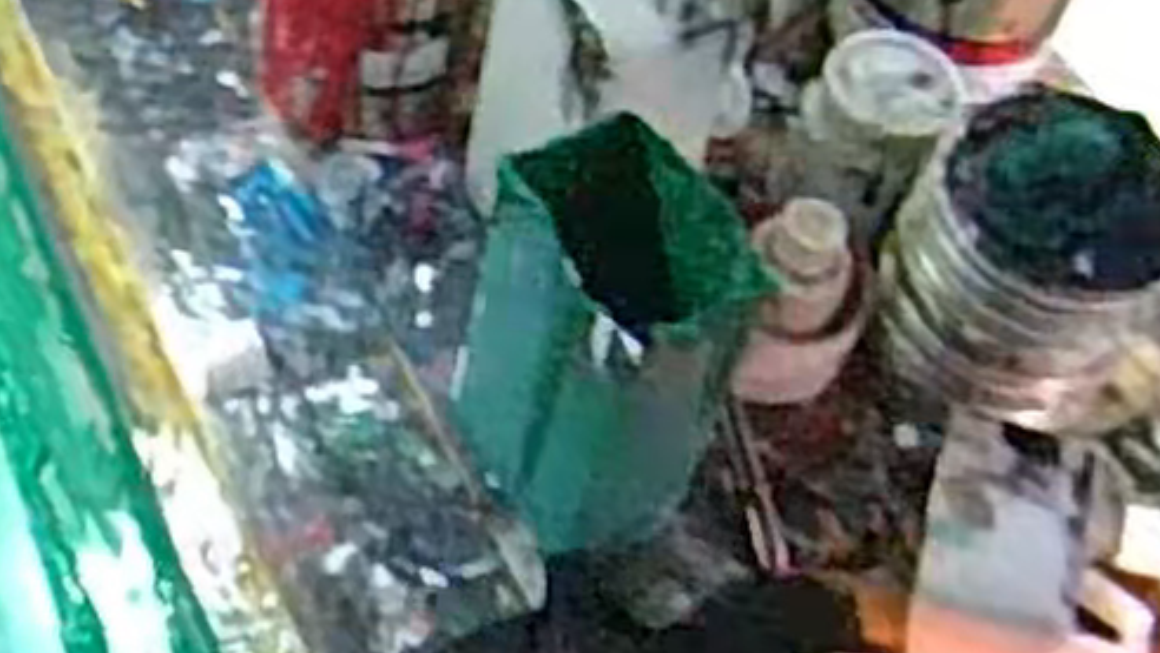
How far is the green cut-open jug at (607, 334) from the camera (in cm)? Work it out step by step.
Opposite edges: (655, 129), (548, 559)
Physical size ≈ 17.6 cm
Size in the image = sqrt((655 - 548)^2 + (559 - 129)^2) = 443 px
Focal length ≈ 1770 px
Depth = focal length * physical size / size in the image = 1770 * 17.6 / 443 = 70.3 cm
